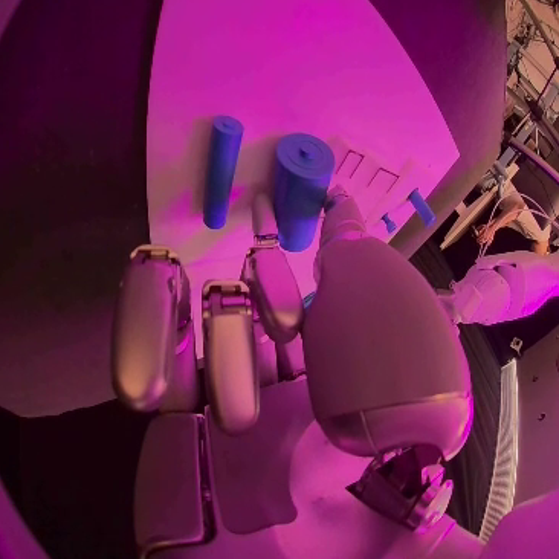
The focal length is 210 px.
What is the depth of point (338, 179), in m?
0.143
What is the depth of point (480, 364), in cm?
163.8
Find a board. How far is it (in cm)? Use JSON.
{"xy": [254, 31], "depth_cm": 6.3}
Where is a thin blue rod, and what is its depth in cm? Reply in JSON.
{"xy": [220, 171], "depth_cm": 8.6}
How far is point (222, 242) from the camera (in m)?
0.142
